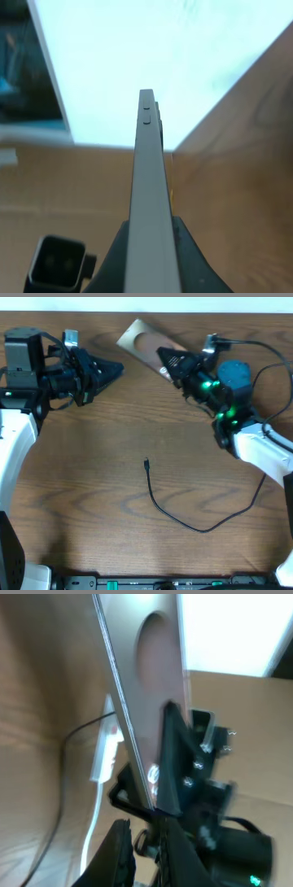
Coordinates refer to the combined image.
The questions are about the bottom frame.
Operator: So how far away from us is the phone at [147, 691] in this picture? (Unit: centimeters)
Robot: roughly 15.8 cm
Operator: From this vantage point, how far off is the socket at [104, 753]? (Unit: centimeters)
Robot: roughly 59.5 cm
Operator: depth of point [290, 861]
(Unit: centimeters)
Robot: roughly 83.3 cm
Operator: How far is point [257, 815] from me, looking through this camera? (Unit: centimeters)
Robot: roughly 87.3 cm
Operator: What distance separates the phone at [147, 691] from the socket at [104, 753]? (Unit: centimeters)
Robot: roughly 45.1 cm
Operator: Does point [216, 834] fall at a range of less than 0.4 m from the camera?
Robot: yes
